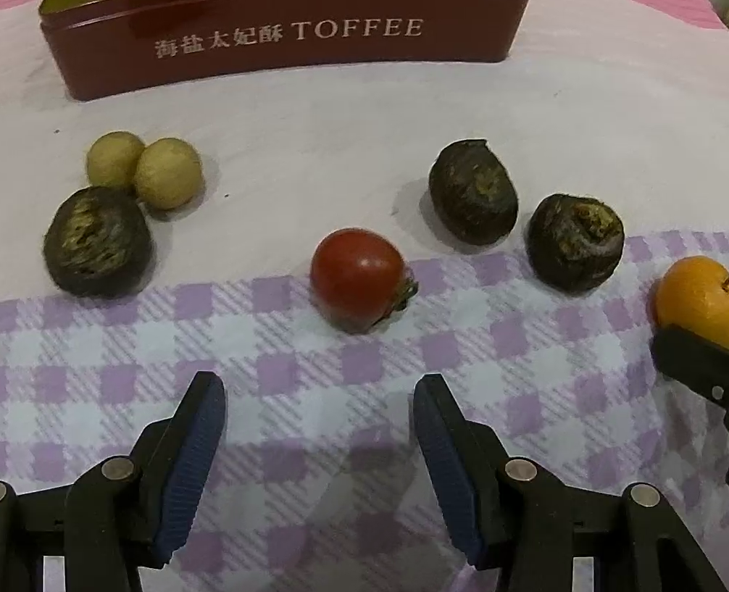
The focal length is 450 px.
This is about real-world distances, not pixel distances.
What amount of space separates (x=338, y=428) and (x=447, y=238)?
0.077 metres

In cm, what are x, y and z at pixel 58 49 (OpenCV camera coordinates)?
(-13.1, -10.6, 13.8)

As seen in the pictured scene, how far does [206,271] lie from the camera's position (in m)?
0.142

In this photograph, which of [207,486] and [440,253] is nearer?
[207,486]

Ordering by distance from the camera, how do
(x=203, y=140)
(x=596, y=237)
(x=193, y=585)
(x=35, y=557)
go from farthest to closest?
(x=203, y=140), (x=596, y=237), (x=193, y=585), (x=35, y=557)

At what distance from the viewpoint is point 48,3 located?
5.10 inches

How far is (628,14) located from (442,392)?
370 mm

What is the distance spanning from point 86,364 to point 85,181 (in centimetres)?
7.6

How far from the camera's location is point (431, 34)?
184 millimetres

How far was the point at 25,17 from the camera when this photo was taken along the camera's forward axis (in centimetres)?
19.4

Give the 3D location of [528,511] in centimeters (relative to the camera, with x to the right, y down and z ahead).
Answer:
(3.0, 3.8, 6.9)

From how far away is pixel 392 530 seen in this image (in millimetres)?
118

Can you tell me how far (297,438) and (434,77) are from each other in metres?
0.170

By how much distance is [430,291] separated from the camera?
5.87 inches

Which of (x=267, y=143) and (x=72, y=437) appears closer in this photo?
(x=72, y=437)

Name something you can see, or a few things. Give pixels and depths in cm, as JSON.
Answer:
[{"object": "toffee tin", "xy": [285, 44], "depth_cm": 17.3}, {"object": "red fruit", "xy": [358, 276], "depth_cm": 12.4}, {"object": "tangerine", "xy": [698, 299], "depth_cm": 13.2}]

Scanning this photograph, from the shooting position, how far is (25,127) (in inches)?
6.17

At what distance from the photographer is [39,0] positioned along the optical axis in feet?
0.663
